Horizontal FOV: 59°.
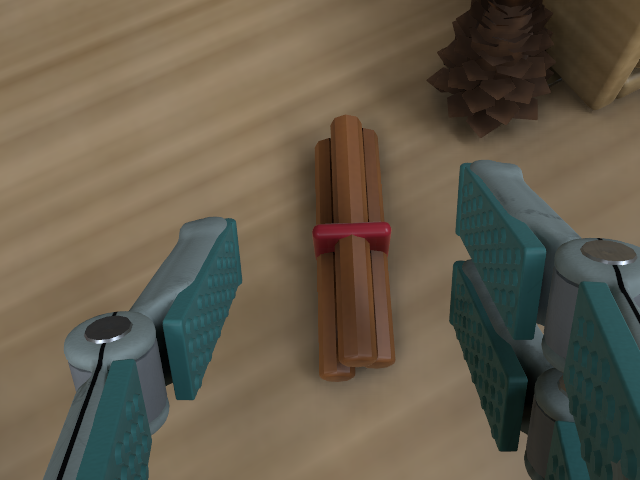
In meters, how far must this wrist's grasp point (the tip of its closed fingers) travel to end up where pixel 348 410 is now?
0.082

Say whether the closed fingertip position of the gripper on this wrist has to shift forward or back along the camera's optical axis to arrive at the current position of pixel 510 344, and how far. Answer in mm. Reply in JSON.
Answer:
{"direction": "back", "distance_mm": 18}

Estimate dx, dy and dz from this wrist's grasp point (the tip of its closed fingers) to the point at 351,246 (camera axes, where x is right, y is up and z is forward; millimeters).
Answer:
(5, 7, 66)

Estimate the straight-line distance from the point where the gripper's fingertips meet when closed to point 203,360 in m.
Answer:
0.037

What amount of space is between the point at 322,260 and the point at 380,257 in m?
0.021

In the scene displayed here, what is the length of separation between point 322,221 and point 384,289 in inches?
1.40

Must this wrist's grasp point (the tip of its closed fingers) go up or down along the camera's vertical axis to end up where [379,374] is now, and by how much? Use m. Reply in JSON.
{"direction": "down", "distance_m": 0.038}

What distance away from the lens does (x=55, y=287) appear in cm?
22.1

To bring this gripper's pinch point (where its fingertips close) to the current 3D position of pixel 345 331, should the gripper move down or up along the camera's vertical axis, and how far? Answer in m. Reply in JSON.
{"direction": "down", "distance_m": 0.020}

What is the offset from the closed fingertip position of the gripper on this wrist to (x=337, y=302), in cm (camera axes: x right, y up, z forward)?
(0.0, -1.2, 6.3)

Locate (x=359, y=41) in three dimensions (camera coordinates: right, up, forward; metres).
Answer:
(0.019, 0.094, 0.270)

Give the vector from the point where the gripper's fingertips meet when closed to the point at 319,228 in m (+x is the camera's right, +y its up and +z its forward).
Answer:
(-0.006, 0.013, 0.069)

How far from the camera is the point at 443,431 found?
0.626ft

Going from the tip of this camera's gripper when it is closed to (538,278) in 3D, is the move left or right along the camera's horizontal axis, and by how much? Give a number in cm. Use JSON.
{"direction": "right", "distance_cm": 3.0}

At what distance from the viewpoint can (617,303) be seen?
7.7 centimetres

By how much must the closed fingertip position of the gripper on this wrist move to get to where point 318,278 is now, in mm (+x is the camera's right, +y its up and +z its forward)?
(-7, -5, 79)

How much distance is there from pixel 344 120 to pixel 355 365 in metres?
0.094

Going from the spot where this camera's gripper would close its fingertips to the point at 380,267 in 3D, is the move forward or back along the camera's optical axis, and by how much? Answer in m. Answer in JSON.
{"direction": "forward", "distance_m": 0.076}

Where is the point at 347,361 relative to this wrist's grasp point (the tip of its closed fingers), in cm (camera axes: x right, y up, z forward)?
(0.3, -2.9, 5.1)

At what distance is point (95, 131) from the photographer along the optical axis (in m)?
0.254
